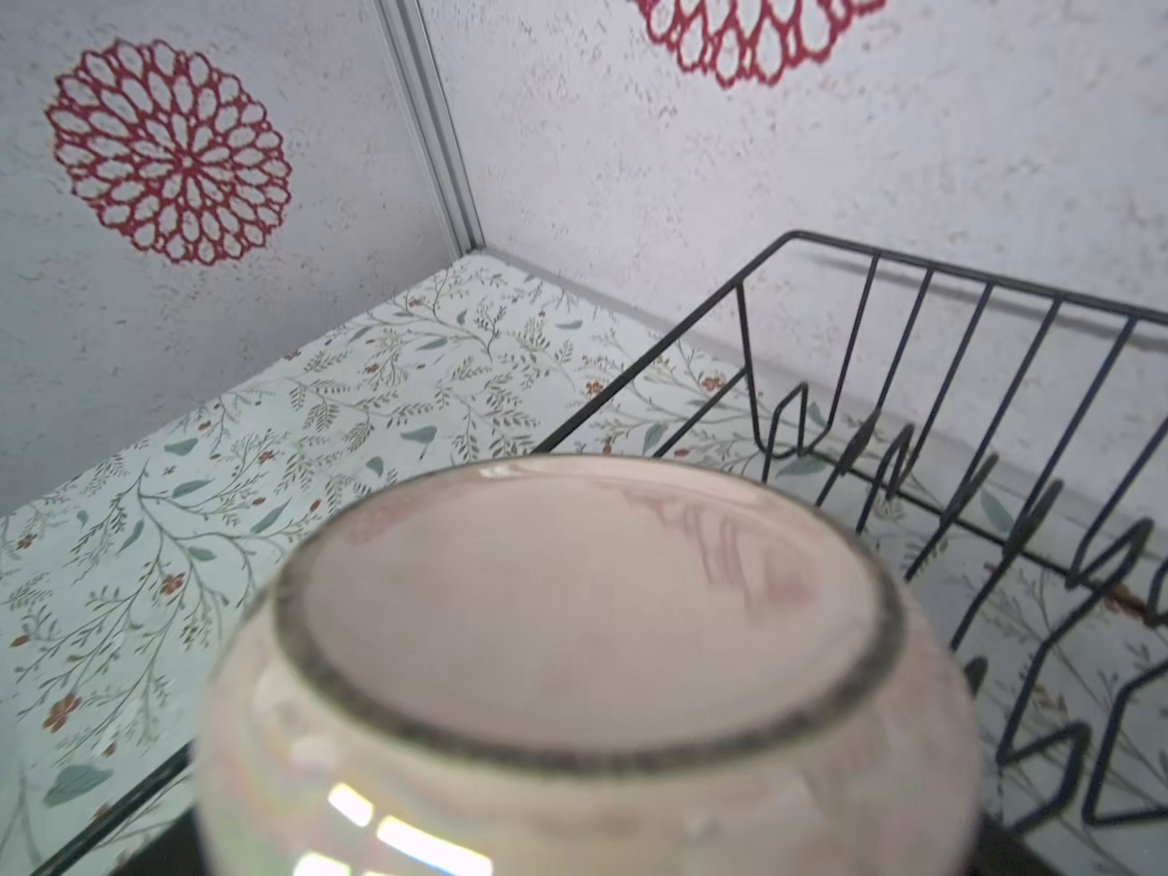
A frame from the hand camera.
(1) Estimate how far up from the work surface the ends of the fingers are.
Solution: 155 millimetres
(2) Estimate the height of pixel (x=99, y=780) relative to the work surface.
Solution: 0 millimetres
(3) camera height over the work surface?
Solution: 256 millimetres
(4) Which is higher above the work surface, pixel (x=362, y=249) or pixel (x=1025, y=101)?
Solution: Pixel (x=1025, y=101)
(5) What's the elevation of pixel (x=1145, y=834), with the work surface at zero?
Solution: 0 millimetres
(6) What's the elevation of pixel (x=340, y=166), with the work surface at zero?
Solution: 112 millimetres
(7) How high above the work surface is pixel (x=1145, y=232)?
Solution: 122 millimetres
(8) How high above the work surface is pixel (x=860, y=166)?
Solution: 132 millimetres
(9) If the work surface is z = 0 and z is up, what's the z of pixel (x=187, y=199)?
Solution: 135 millimetres
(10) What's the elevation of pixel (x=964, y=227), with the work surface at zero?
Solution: 110 millimetres
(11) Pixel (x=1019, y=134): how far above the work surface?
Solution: 155 millimetres
